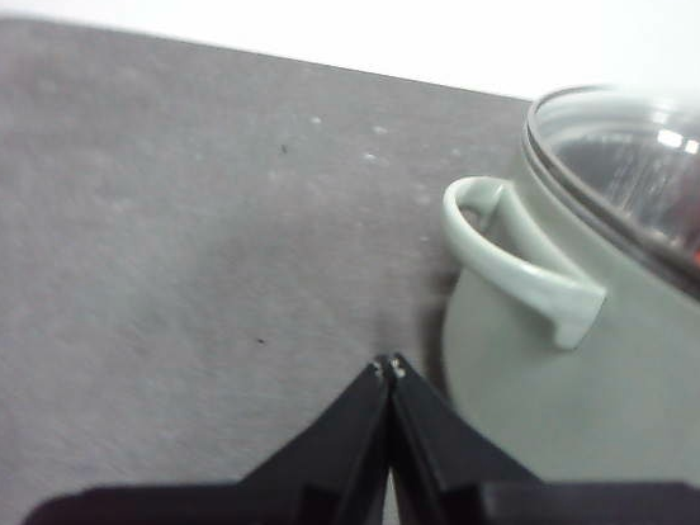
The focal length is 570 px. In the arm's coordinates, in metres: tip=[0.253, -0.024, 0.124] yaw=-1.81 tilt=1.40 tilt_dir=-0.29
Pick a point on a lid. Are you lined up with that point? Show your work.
Lid: at (684, 180)
Where the gripper would land, going straight down: below the image
Gap right in the image ~ 0.169 m
Gap up in the image ~ 0.197 m
Image right, in the arm's axes = (cos(yaw), sin(yaw)) = (cos(-1.81), sin(-1.81)) = (-0.237, -0.972)
Image up, in the arm's axes = (-sin(yaw), cos(yaw)) = (0.972, -0.237)
Move = gap right * image right + gap up * image up = 0.169 * (-0.237, -0.972) + 0.197 * (0.972, -0.237) = (0.151, -0.211) m
Target = tip + move = (0.253, -0.024) + (0.151, -0.211) = (0.404, -0.235) m
Length of the move = sqrt(0.151**2 + (-0.211)**2) = 0.259 m
Lined up (within 0.02 m)? 0.259 >= 0.02, so no
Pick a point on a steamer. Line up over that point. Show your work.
Steamer: at (531, 383)
Where the gripper would land, going straight down: below the image
Gap right in the image ~ 0.064 m
Gap up in the image ~ 0.055 m
Image right, in the arm's axes = (cos(yaw), sin(yaw)) = (cos(-1.81), sin(-1.81)) = (-0.237, -0.972)
Image up, in the arm's axes = (-sin(yaw), cos(yaw)) = (0.972, -0.237)
Move = gap right * image right + gap up * image up = 0.064 * (-0.237, -0.972) + 0.055 * (0.972, -0.237) = (0.038, -0.075) m
Target = tip + move = (0.253, -0.024) + (0.038, -0.075) = (0.291, -0.099) m
Length of the move = sqrt(0.038**2 + (-0.075)**2) = 0.084 m
Already lined up (within 0.02 m)? 0.084 >= 0.02, so no
